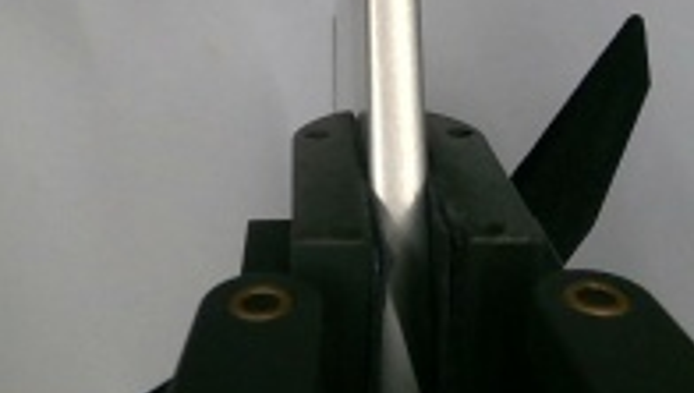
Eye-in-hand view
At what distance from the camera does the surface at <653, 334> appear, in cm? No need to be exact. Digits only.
7
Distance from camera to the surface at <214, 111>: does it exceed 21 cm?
yes
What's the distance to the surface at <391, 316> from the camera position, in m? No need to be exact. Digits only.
0.08
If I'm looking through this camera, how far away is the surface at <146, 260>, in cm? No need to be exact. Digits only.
29
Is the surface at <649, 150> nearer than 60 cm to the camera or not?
yes
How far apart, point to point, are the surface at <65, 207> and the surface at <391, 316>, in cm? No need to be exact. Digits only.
24
